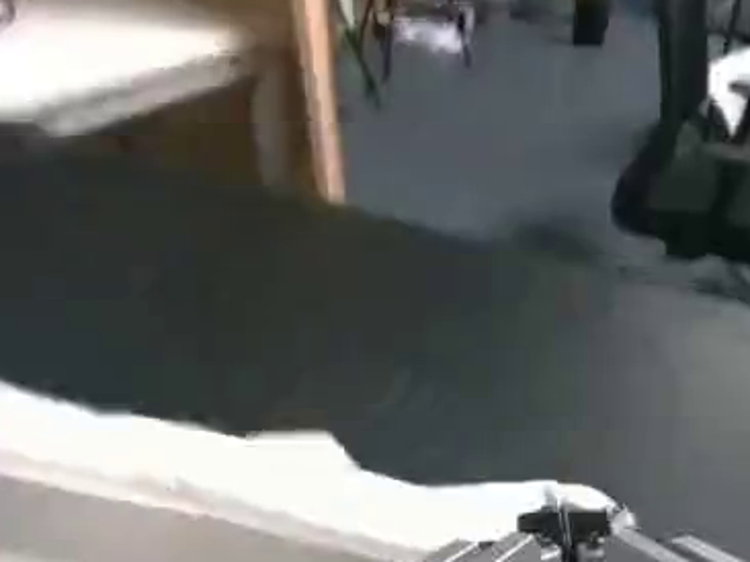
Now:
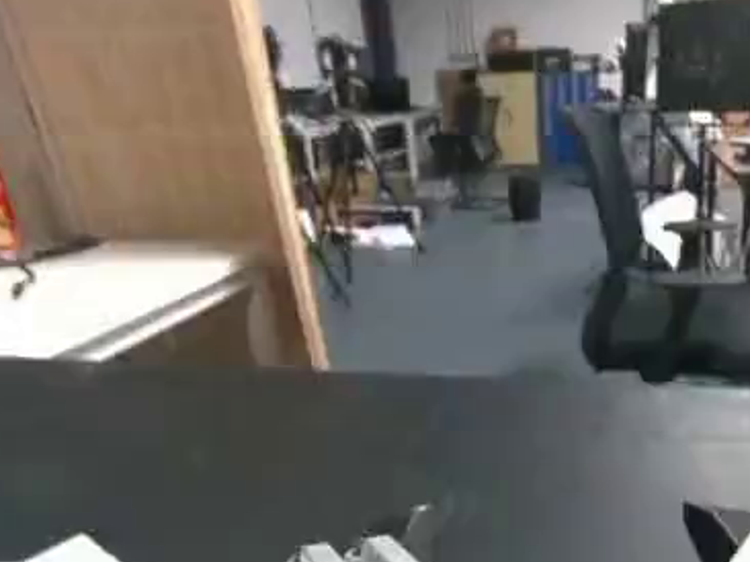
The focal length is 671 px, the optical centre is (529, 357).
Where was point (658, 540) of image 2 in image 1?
[621, 488]
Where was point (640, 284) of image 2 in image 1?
[690, 146]
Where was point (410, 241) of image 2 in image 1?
[458, 46]
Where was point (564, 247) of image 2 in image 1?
[622, 84]
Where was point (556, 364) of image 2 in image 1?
[585, 213]
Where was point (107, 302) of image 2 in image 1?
[91, 64]
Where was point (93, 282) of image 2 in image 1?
[81, 36]
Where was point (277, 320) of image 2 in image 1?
[287, 117]
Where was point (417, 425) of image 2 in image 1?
[388, 286]
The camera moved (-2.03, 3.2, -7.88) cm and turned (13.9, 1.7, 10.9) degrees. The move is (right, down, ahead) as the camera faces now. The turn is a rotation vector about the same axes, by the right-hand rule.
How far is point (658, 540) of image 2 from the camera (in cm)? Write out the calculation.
Same point in image 1: (621, 488)
Lens distortion: small
Without the rotation = (621, 488) rotated by (-13.9, -1.7, -10.9) degrees = (648, 647)
Shift in y = 647 - 540 = 107 px
Pixels from centre = 647 - 357 = 290 px
Depth = (focal length * move down - pixels from centre * move ahead) / shift = (671 * 3.2 - 290 * (-7.88)) / 107 = (2147.2 - (-2285.2)) / 107 = 4432.4 / 107 = 41.4 cm
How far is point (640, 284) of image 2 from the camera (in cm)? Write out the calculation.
Same point in image 1: (690, 146)
Lens distortion: small
Without the rotation = (690, 146) rotated by (-13.9, -1.7, -10.9) degrees = (636, 292)
Shift in y = 292 - 284 = 8 px, too small to triangulate
Estimated depth ≈ 161.1 cm
